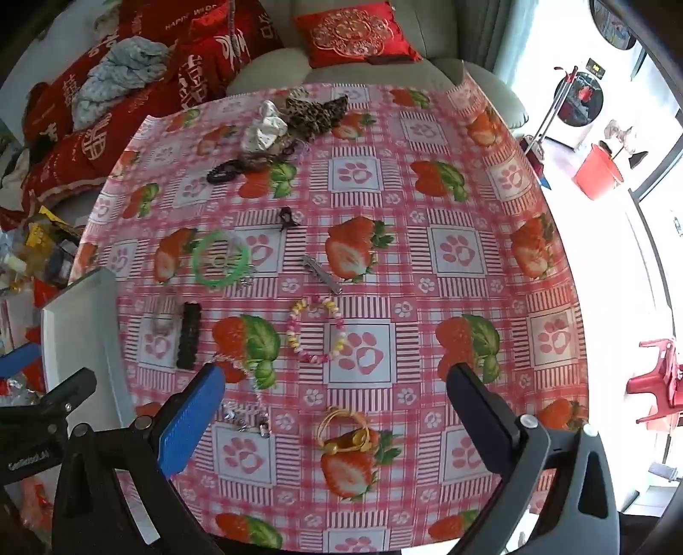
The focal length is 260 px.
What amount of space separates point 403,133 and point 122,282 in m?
0.519

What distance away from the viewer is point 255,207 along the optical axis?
33.6cm

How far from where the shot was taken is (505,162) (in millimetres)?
311

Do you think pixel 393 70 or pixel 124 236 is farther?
pixel 393 70

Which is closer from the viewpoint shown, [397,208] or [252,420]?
[252,420]

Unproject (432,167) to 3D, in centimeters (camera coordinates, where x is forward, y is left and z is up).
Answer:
(34.6, -14.7, 18.7)

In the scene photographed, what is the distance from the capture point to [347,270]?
30.0cm

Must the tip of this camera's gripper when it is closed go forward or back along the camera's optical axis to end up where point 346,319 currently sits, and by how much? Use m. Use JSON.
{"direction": "forward", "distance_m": 0.154}

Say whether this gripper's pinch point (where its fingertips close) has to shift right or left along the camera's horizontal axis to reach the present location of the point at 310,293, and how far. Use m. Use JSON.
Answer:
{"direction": "left", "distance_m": 0.028}

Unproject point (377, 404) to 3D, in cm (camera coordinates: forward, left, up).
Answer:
(25.3, -4.5, -11.7)

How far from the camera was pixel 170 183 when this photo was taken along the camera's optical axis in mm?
370

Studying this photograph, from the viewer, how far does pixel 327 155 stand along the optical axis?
1.184ft

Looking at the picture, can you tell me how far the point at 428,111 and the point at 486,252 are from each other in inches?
12.30

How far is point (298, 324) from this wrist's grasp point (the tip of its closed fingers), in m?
0.160

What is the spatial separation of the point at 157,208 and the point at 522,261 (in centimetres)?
56.5

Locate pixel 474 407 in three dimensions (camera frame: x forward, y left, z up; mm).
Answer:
(81, -52, -44)

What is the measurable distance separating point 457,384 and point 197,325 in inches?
11.43

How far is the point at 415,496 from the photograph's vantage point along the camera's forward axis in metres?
0.216

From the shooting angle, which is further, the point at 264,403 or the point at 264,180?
the point at 264,180

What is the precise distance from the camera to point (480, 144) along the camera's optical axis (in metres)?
0.348

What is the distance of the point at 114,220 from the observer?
14.17 inches

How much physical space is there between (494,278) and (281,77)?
809mm

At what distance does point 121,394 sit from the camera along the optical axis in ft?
0.810

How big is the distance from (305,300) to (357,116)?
1.129 ft

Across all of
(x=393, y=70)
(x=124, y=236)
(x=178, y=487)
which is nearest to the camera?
(x=178, y=487)

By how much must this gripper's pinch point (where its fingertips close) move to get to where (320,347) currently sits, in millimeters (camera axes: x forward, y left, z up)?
(146, 17, -23)

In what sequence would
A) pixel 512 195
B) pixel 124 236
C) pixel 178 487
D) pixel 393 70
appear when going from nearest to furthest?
1. pixel 178 487
2. pixel 512 195
3. pixel 124 236
4. pixel 393 70
